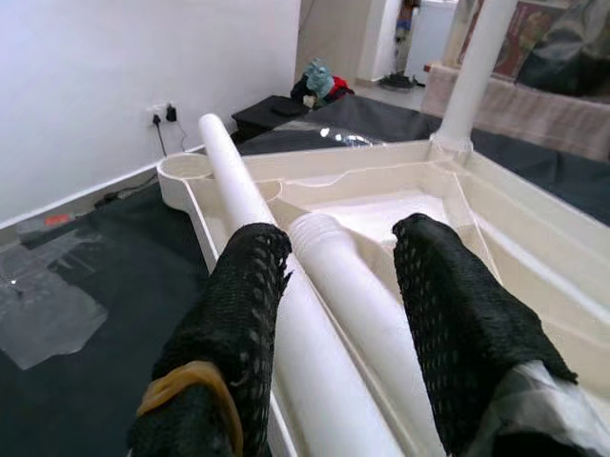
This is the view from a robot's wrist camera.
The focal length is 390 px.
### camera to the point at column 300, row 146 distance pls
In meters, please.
The camera is 0.479 meters from the point at column 300, row 146.

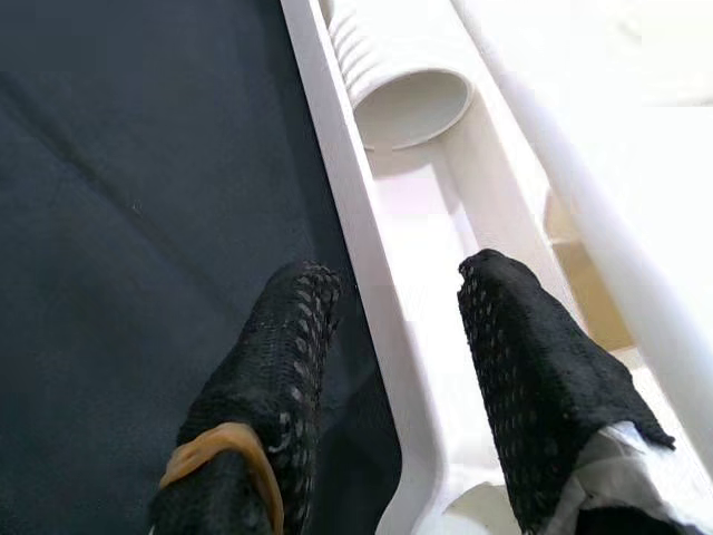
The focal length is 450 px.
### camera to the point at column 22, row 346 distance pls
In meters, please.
The camera is 0.132 meters from the point at column 22, row 346.

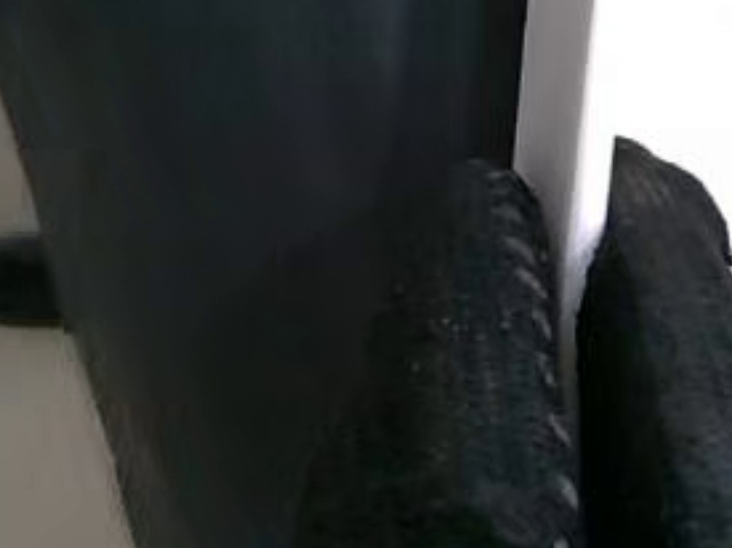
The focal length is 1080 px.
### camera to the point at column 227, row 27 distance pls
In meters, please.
The camera is 0.117 meters from the point at column 227, row 27.

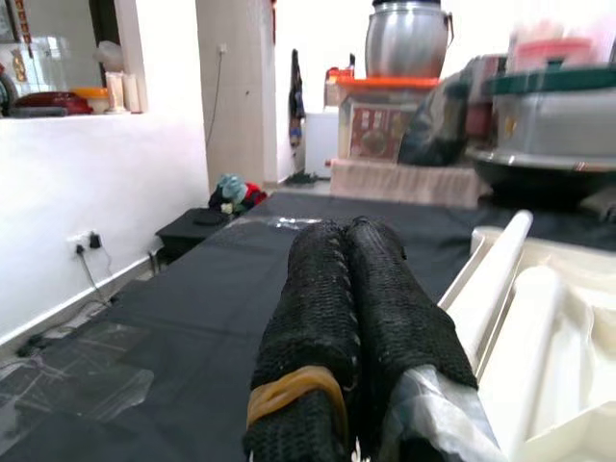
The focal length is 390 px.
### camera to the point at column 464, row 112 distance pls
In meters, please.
The camera is 1.156 meters from the point at column 464, row 112.

